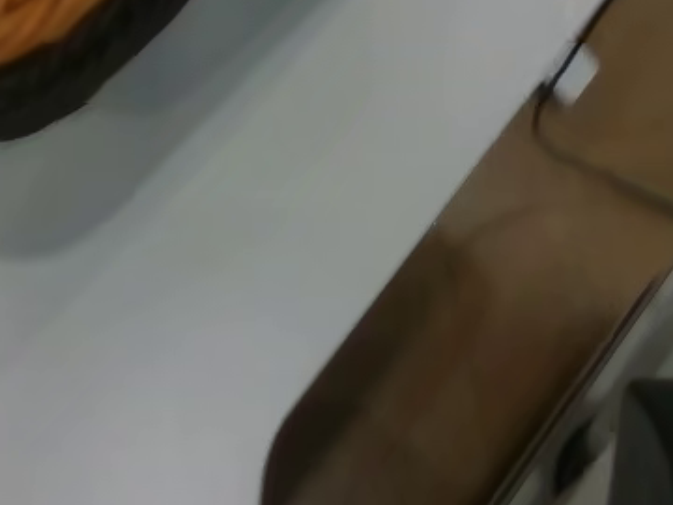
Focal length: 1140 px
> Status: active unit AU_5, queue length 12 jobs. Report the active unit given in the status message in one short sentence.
The active unit is AU_5.
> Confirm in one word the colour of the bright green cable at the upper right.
Black
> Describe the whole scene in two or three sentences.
A smooth white surface fills much of the view, with part of a dark, rounded container holding something orange at the upper left. Beyond the surface's edge is a brown area crossed by a thin dark cable. Blurry grey and black shapes show at the lower right.
> What is the depth value of point (574,337)? Tell me briefly.
Estimated at 1.166 meters.
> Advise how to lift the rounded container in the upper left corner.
Grip the rim and keep it level.
